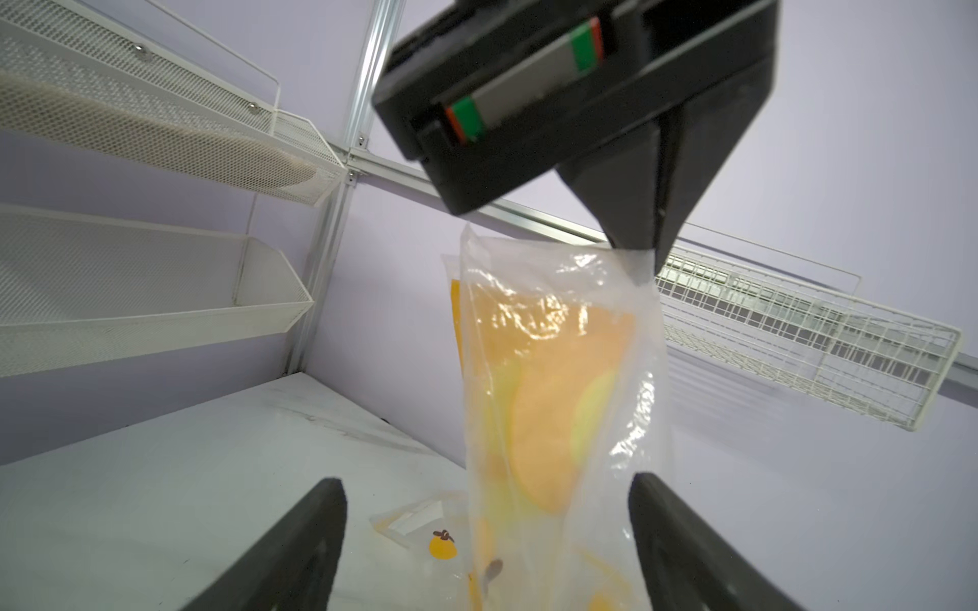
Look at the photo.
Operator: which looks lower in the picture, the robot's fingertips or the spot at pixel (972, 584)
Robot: In the picture, the spot at pixel (972, 584) appears lower than the robot's fingertips.
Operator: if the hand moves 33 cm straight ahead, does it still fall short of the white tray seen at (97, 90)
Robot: No.
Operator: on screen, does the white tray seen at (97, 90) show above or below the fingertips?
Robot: The white tray seen at (97, 90) appears above the fingertips in the camera image.
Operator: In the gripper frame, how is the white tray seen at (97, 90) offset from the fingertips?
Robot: It's 10.1 in left, 4.0 in up and 7.6 in forward in the gripper's frame.
